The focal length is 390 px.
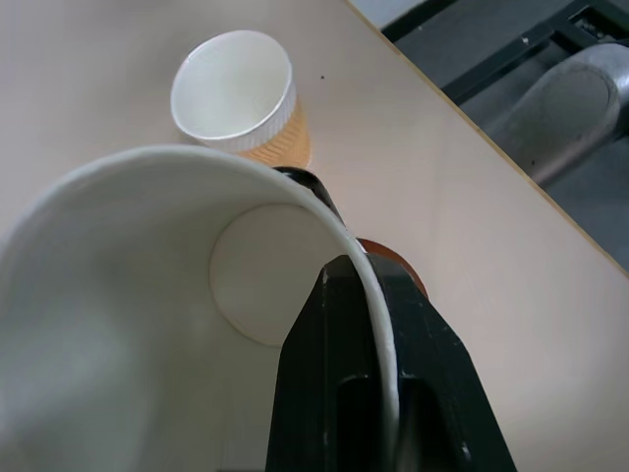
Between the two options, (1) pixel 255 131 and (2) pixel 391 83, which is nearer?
(1) pixel 255 131

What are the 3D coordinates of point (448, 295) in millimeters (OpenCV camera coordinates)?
(82, 35, 238)

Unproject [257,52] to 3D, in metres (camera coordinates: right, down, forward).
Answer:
(-0.034, -0.108, 0.225)

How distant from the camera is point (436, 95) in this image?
0.277 m

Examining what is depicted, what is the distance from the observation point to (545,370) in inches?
8.55

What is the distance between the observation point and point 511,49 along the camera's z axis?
0.891 m

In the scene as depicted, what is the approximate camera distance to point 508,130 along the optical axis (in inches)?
16.36

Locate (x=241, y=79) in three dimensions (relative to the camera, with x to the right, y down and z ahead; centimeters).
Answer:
(-4.3, -9.4, 22.8)

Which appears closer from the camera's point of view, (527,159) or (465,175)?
(465,175)

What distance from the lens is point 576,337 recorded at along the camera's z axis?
219mm

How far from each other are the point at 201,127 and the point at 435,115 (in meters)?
0.160

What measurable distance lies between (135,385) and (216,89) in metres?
0.178

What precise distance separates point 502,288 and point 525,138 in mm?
242

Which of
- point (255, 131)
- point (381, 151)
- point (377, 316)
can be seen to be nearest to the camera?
point (377, 316)

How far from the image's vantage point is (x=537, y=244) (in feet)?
0.779

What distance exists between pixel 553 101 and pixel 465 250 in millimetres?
222

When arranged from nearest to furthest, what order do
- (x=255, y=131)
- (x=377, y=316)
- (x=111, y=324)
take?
(x=377, y=316)
(x=111, y=324)
(x=255, y=131)

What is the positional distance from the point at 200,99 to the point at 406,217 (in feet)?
0.484

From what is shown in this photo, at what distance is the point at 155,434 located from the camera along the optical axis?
0.104m

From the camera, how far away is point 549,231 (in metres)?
0.238

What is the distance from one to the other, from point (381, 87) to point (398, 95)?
1.5 cm

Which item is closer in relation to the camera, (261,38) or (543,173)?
(261,38)

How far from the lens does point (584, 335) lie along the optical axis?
21.9 cm
